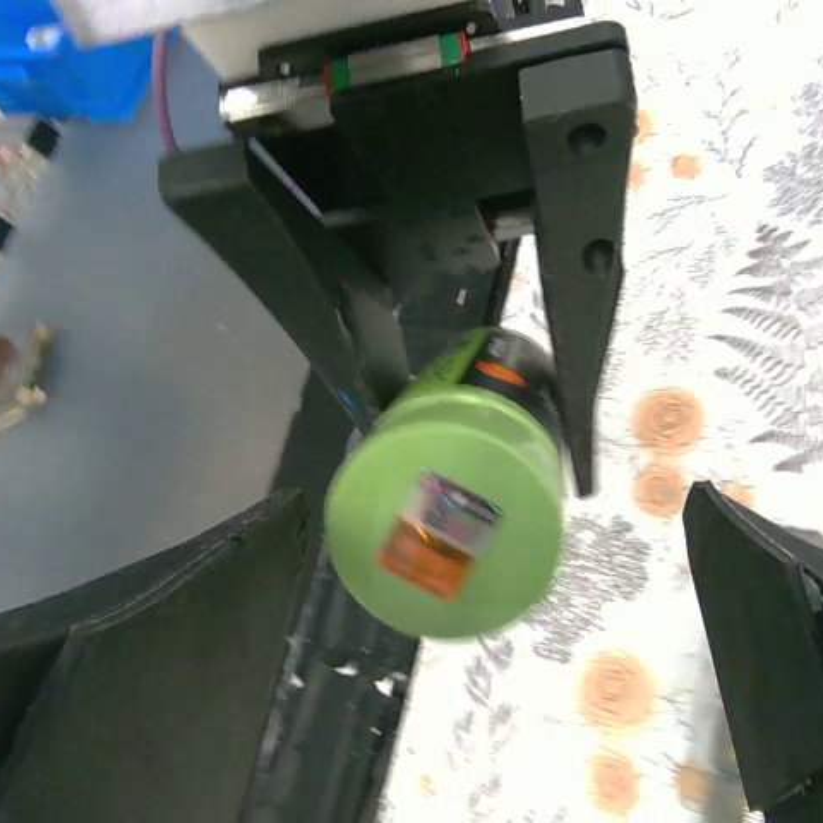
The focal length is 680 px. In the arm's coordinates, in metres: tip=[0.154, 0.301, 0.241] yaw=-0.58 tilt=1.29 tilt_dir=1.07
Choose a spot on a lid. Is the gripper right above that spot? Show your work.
Lid: pixel (450, 516)
Going straight down, the gripper lands at: (496, 505)
Gap right in the picture ~ -0.006 m
Gap up in the picture ~ -0.005 m
Picture right, in the arm's axes = (cos(yaw), sin(yaw)) = (cos(-0.58), sin(-0.58)) = (0.836, -0.548)
Picture up, in the arm's axes = (-sin(yaw), cos(yaw)) = (0.548, 0.836)
Move = gap right * picture right + gap up * picture up = -0.006 * (0.836, -0.548) + (-0.005) * (0.548, 0.836) = (-0.008, -0.001) m
New position = tip + move = (0.154, 0.301) + (-0.008, -0.001) = (0.146, 0.300) m
Length of the move = sqrt((-0.008)**2 + (-0.001)**2) = 0.008 m
Lined up (within 0.02 m)? 0.008 < 0.02, so yes
